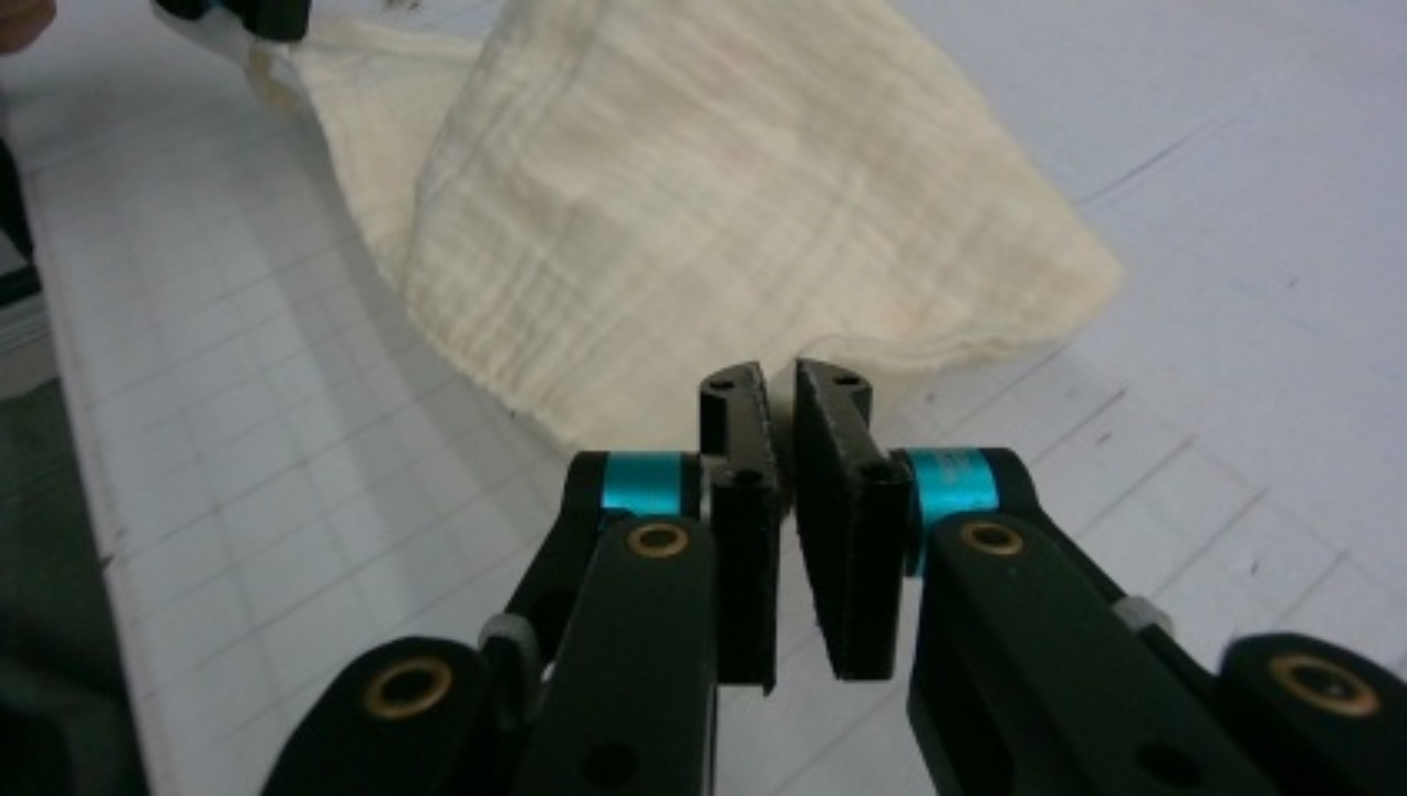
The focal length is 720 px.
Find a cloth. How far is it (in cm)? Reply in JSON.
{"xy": [890, 247], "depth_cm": 18.9}
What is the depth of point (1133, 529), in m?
0.17
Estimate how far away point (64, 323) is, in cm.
23.1
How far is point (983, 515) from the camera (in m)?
0.07
